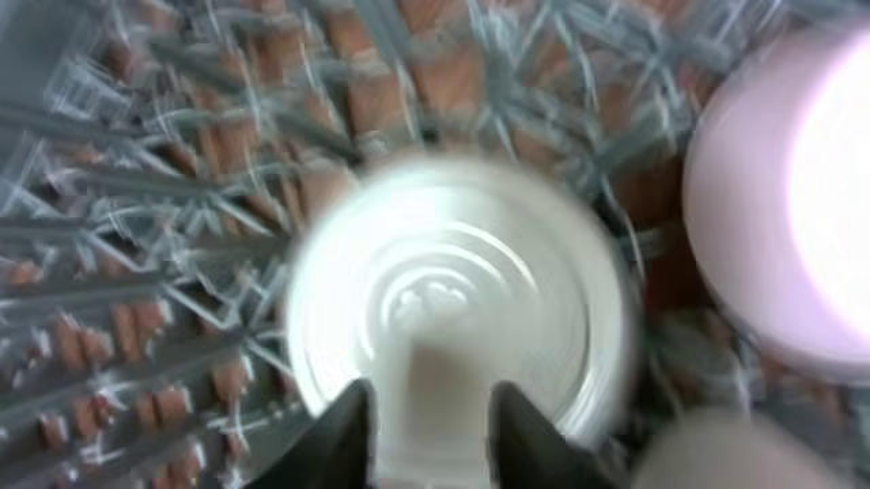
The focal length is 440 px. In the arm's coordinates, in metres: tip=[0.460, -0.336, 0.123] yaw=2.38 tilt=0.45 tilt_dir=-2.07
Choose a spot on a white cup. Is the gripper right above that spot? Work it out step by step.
White cup: pixel (462, 299)
Spot straight below the gripper: (442, 371)
Error right in the image ≈ 0.006 m
Error up in the image ≈ 0.020 m
Image right, in the arm's axes = (cos(yaw), sin(yaw)) = (cos(2.38), sin(2.38)) = (-0.724, 0.690)
Image up, in the arm's axes = (-sin(yaw), cos(yaw)) = (-0.690, -0.724)
Move = error right × image right + error up × image up = 0.006 × (-0.724, 0.690) + 0.020 × (-0.690, -0.724) = (-0.018, -0.010) m
New position = tip + move = (0.460, -0.336) + (-0.018, -0.010) = (0.442, -0.346) m
Distance to move = √((-0.018)² + (-0.010)²) = 0.021 m
Lined up (within 0.02 m)? 0.021 ≥ 0.02, so no
